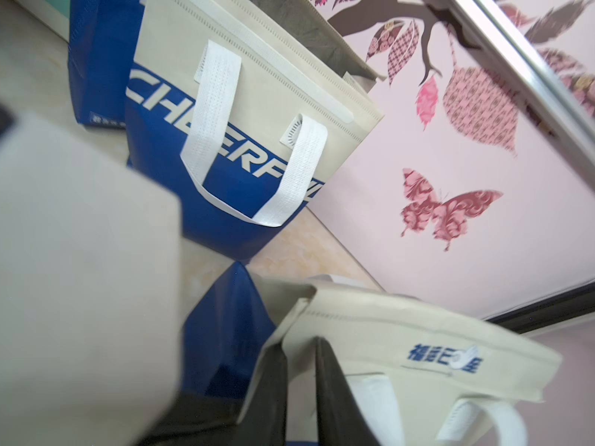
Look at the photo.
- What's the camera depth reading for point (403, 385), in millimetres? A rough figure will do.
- 126 mm, roughly.
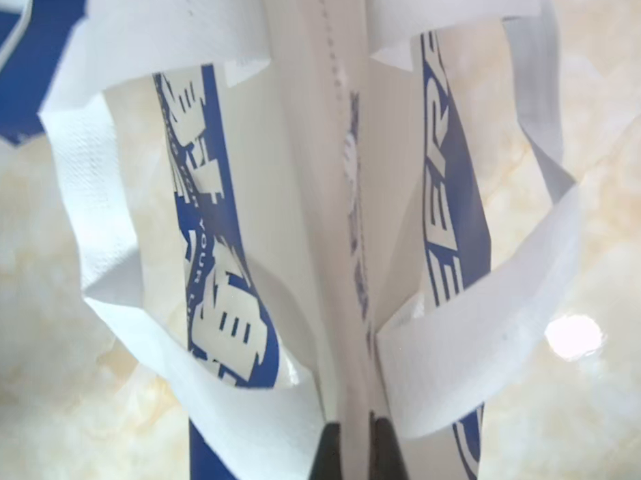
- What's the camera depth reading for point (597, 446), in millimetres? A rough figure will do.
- 331 mm, roughly.
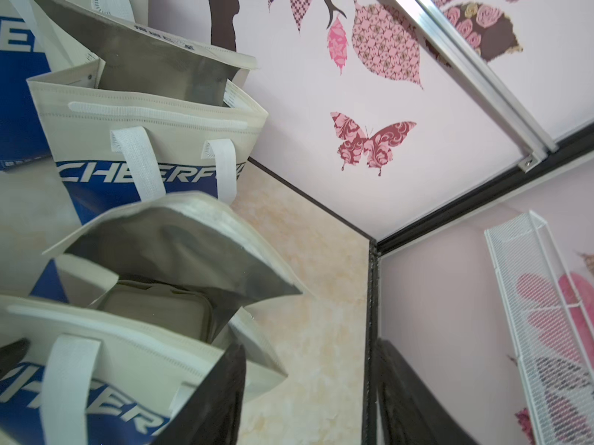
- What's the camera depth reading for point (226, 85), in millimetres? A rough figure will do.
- 290 mm, roughly.
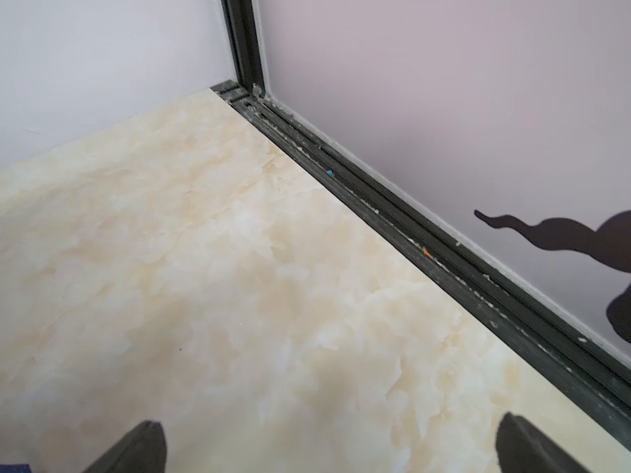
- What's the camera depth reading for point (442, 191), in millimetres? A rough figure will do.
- 334 mm, roughly.
